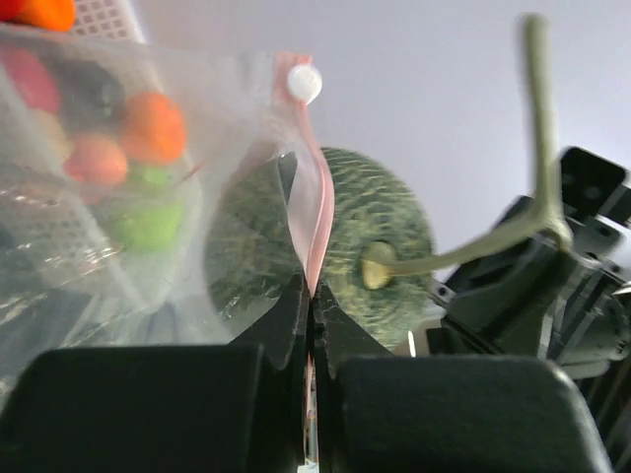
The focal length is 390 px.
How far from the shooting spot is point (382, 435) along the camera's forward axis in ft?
0.099

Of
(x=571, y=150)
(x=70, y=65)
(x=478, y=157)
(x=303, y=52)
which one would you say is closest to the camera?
(x=571, y=150)

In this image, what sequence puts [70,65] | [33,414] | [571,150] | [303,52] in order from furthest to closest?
1. [303,52]
2. [70,65]
3. [571,150]
4. [33,414]

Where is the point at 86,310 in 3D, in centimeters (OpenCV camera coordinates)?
(-19.1, 5.9, 31.6)

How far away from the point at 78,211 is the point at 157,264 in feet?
0.258

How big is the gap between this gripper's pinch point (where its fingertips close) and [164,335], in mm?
225

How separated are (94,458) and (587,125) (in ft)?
2.148

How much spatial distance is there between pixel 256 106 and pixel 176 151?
0.277ft

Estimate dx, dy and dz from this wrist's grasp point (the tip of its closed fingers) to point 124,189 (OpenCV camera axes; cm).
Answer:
(-16.6, -6.3, 18.5)

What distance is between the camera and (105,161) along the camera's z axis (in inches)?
13.18

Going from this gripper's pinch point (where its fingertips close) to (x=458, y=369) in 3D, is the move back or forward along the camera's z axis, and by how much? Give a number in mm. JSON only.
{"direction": "back", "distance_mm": 115}

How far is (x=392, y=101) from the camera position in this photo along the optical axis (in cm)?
50.7

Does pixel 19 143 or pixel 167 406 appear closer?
pixel 167 406

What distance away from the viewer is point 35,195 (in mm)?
314

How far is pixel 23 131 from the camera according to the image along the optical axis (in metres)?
0.317

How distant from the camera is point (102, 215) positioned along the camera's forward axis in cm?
32.6

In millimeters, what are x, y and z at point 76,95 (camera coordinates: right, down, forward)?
(-214, -129, 339)

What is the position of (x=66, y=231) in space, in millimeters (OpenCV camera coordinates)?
(-209, -8, 317)

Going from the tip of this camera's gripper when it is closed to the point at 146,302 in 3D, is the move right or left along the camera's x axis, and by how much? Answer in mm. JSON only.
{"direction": "left", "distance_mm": 144}

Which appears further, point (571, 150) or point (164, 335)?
point (164, 335)

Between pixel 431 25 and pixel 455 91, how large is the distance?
8.8cm

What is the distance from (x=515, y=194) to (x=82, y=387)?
650mm

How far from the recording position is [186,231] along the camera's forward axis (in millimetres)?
336

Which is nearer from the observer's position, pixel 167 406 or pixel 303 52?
pixel 167 406

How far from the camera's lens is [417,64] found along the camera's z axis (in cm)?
48.2

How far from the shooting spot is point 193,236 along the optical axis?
13.21 inches

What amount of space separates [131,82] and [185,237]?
0.517 feet
